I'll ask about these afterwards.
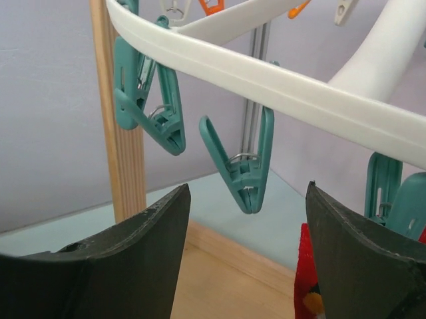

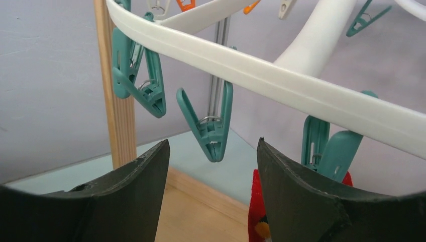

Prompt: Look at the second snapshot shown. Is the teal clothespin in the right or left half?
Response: right

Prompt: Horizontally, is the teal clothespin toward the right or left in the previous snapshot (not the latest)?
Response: right

